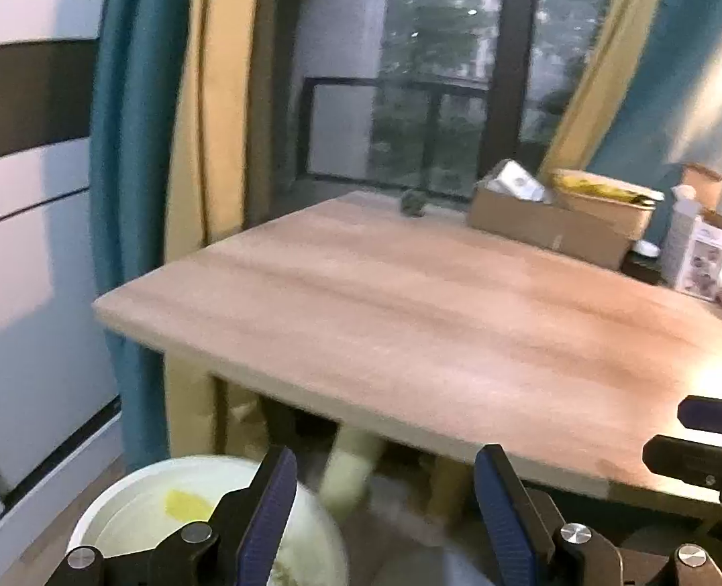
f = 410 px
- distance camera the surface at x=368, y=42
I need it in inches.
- 31.9 in
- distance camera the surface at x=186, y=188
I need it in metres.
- 0.648 m
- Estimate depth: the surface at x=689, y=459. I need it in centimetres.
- 11.9 cm
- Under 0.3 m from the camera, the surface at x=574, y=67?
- no
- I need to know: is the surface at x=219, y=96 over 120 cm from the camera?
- no
